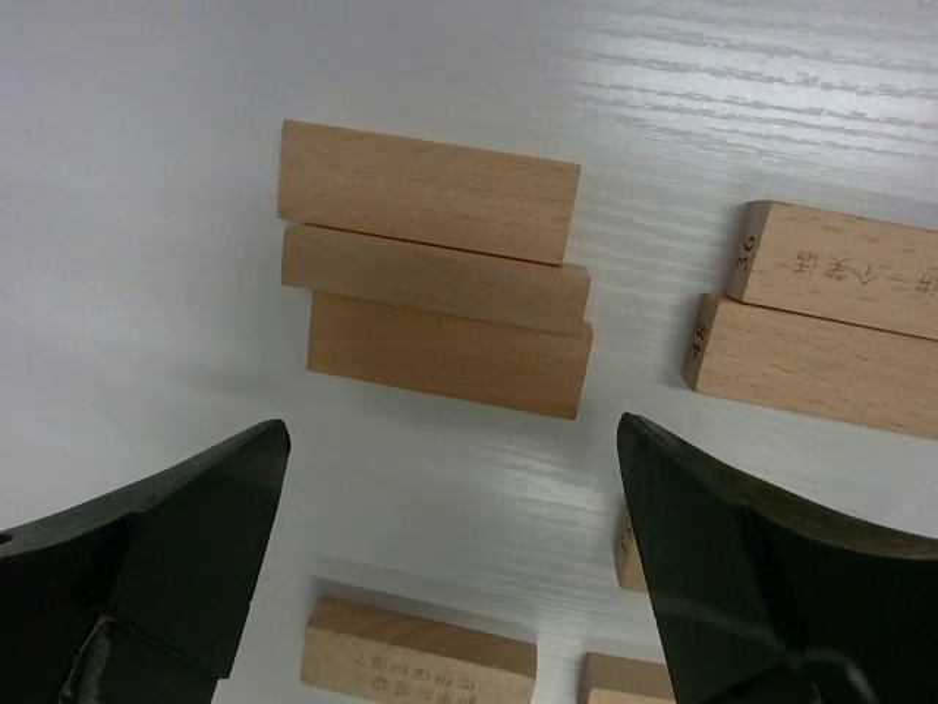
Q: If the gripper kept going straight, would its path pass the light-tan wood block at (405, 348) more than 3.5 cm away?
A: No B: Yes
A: A: No
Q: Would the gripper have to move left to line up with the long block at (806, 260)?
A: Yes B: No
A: B: No
